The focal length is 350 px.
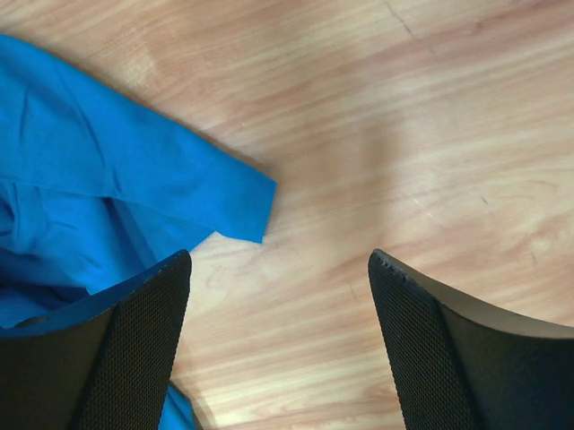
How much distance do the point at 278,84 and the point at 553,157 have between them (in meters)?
0.131

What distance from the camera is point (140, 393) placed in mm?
97

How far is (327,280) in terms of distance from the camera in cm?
19.1

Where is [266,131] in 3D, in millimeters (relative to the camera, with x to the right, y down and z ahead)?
(-8, -40, 169)

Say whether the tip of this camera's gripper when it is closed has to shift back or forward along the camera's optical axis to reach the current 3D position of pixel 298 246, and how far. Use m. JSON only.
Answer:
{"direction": "forward", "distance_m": 0.037}

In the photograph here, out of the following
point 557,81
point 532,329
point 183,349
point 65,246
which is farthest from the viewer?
point 183,349

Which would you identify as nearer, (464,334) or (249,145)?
(464,334)

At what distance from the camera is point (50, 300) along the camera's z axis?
0.189 metres

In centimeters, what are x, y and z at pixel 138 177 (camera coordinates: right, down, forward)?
(-7.3, -1.8, 17.4)

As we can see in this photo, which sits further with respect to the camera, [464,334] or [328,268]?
[328,268]

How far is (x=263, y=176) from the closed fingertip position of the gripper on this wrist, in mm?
45

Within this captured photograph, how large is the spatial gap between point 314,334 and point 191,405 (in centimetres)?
10.4

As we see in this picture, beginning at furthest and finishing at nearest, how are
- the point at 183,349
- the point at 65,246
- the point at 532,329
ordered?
the point at 183,349
the point at 65,246
the point at 532,329

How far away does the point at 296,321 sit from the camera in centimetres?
20.2

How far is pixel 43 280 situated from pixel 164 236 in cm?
7.3

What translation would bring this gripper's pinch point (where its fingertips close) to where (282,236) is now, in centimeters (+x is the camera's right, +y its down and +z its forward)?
(0.1, -0.8, 3.7)

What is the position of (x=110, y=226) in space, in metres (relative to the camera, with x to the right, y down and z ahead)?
(-0.090, 0.007, 0.181)

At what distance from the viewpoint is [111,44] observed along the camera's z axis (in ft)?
0.539

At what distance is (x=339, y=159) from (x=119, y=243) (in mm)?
122

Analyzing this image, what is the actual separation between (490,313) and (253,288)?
0.447 ft

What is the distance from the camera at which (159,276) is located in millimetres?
113

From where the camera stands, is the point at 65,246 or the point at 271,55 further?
the point at 65,246

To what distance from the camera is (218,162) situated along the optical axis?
168 mm

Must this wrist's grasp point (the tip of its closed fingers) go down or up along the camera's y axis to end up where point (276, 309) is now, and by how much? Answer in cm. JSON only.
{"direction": "down", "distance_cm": 3.5}

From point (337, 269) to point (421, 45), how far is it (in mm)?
114

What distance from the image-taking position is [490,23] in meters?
0.143

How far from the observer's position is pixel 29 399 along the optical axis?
0.191 feet
